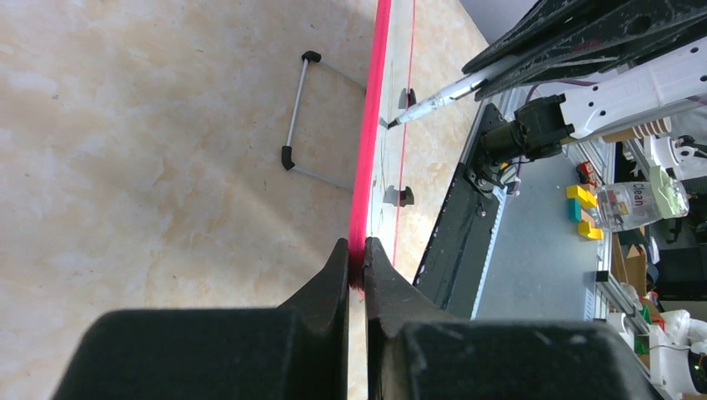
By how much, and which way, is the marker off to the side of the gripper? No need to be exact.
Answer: Right by 59 mm
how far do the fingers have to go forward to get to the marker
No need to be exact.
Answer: About 101 mm
